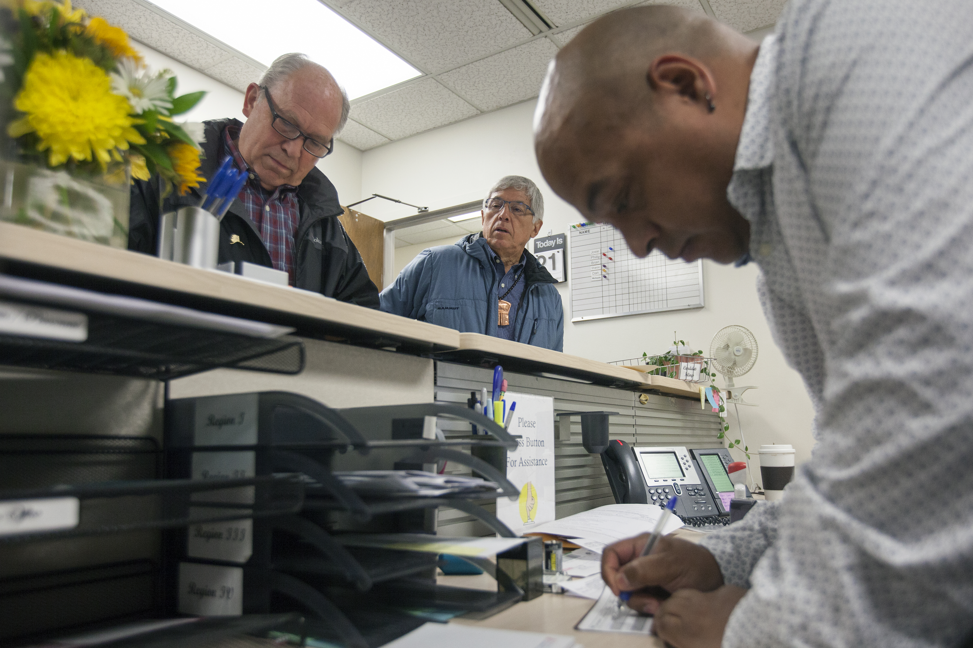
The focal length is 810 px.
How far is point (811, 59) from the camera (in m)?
0.730
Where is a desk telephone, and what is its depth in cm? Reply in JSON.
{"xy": [671, 479], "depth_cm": 172.4}
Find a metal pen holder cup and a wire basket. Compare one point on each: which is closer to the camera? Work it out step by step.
Metal pen holder cup: at (190, 237), depth ≈ 98.2 cm
Wire basket: at (673, 366), depth ≈ 243.3 cm
Depths: 98.2 < 243.3
Closer: metal pen holder cup
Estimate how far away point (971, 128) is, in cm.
65.7
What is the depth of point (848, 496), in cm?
66.7
